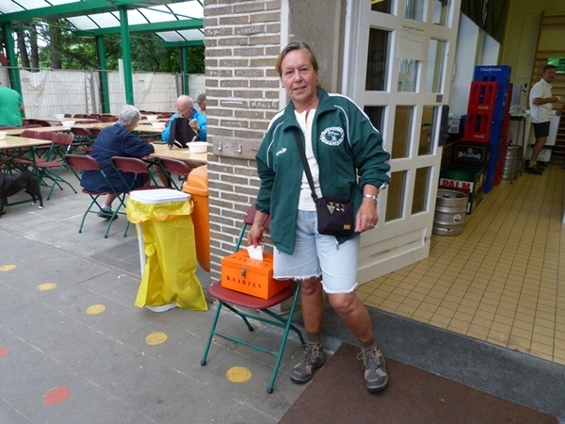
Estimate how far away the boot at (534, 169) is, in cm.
716.0
